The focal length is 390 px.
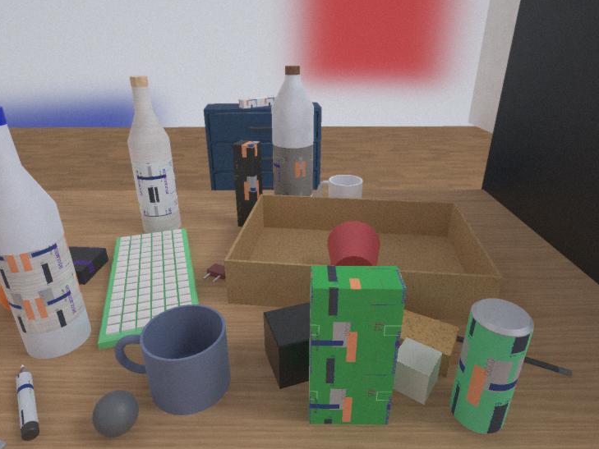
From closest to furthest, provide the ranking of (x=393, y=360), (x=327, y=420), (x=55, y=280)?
(x=393, y=360) → (x=327, y=420) → (x=55, y=280)

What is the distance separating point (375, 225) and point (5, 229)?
0.598 m

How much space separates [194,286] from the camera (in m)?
0.613

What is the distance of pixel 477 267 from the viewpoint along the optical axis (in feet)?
1.995

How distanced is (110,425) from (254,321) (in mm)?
222

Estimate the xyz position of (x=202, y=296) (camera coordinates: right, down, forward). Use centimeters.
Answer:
(-15.0, 11.2, 61.1)

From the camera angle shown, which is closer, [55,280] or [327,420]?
[327,420]

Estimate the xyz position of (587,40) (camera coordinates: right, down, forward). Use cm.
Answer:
(48.2, -30.9, 65.7)

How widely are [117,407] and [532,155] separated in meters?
0.848

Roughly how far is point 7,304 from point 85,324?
12.6cm

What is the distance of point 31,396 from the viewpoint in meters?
0.430

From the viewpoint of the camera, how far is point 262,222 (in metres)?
0.805

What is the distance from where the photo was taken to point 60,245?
46.5 centimetres

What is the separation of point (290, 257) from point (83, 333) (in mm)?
341

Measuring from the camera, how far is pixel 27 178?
0.431m

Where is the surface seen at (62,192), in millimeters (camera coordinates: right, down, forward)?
(-610, -83, 1010)

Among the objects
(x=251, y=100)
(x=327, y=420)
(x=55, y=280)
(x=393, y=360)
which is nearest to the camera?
(x=393, y=360)

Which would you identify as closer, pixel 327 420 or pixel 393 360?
pixel 393 360

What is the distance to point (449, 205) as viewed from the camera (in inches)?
29.76

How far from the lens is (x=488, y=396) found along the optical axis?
0.379 meters

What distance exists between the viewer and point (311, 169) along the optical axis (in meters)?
0.856

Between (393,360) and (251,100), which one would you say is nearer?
(393,360)

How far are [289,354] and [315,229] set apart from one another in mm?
401
